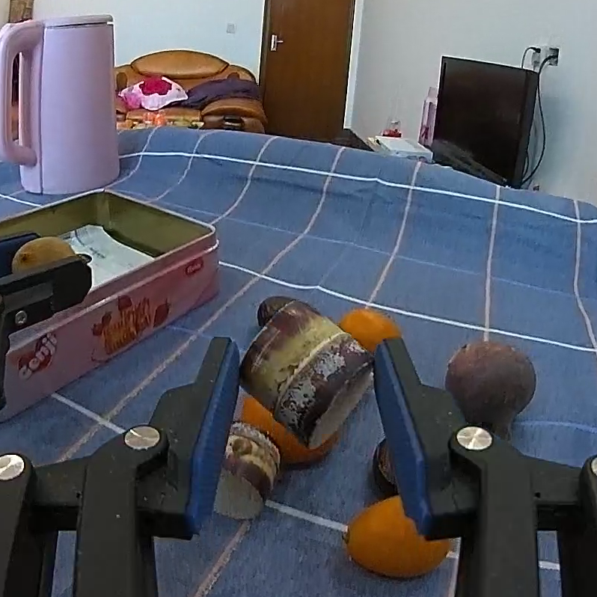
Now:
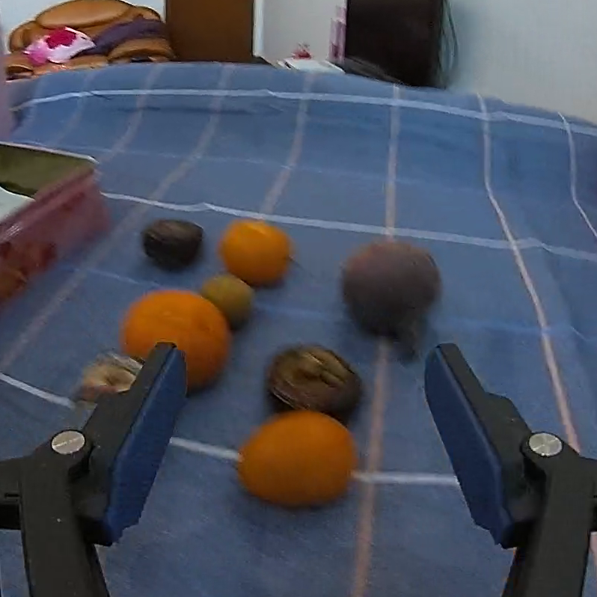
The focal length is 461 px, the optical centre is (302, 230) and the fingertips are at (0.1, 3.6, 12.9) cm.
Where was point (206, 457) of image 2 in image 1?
[311, 525]
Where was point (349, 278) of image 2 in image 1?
[456, 376]
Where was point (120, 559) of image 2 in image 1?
out of view
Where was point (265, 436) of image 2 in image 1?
[369, 512]
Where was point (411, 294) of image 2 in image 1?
[511, 395]
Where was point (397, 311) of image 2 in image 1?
[496, 410]
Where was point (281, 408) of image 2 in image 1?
[386, 487]
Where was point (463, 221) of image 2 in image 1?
[553, 324]
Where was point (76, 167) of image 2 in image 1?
[195, 233]
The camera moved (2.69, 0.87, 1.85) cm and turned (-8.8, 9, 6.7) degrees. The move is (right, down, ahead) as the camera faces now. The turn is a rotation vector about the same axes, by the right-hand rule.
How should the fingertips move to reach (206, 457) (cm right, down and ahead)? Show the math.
In image 1: (311, 525)
Lens distortion: too large to triangulate
Depth by eye: about 16.0 cm
Right of the camera: about -3.7 cm
Down from the camera: about 8.8 cm
From the fingertips = (right, down, depth) - fingertips = (-3.7, 8.8, 16.0) - (0.1, 3.6, 12.9) = (-3.8, 5.2, 3.1) cm
Would closing now pinch that exact spot? no
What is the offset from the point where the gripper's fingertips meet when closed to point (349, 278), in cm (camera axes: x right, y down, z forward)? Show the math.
In image 1: (456, 376)
Lens distortion: too large to triangulate
Depth by eye: about 21.7 cm
Right of the camera = (x - centre x) * depth / focal length = (349 - 302) * 21.7 / 461 = 2.2 cm
Down from the camera = (y - centre y) * depth / focal length = (278 - 230) * 21.7 / 461 = 2.3 cm
From the fingertips = (right, down, depth) - fingertips = (2.2, 2.3, 21.7) - (0.1, 3.6, 12.9) = (2.1, -1.3, 8.8) cm
Would closing now pinch that exact spot? no
